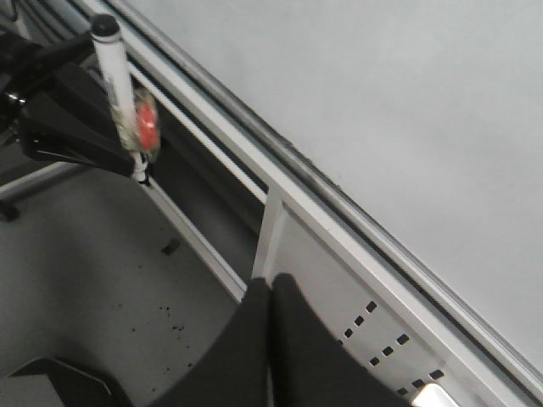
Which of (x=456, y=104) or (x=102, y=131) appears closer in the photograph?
(x=456, y=104)

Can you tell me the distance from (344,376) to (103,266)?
1.232 meters

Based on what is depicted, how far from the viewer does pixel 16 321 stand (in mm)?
1054

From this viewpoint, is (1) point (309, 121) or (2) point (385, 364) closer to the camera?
(1) point (309, 121)

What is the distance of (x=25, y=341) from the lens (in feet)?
3.362

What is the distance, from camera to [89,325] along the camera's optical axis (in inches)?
42.17

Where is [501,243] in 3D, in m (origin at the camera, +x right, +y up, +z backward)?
(0.131, -0.028, -0.242)

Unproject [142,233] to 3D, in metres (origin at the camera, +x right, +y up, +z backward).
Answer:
(-0.398, -0.118, -1.259)

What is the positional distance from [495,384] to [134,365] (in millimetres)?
912

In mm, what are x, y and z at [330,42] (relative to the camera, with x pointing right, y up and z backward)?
(35, 97, -265)

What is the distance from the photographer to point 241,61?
0.352m

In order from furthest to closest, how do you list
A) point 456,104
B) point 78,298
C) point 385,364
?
point 78,298 > point 385,364 > point 456,104

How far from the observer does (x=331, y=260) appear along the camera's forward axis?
0.423m

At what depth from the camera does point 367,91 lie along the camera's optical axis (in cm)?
26.1

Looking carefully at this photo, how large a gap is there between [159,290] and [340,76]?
101.2 cm

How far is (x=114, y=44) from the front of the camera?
21.1 centimetres

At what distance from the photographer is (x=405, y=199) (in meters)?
0.282

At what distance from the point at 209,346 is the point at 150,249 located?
1.123 feet

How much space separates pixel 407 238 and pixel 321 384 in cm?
25.1

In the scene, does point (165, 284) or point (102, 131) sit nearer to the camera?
point (102, 131)

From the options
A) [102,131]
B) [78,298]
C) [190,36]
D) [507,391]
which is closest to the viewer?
[102,131]

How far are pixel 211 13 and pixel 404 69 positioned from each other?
0.621 ft

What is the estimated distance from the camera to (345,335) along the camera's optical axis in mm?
492
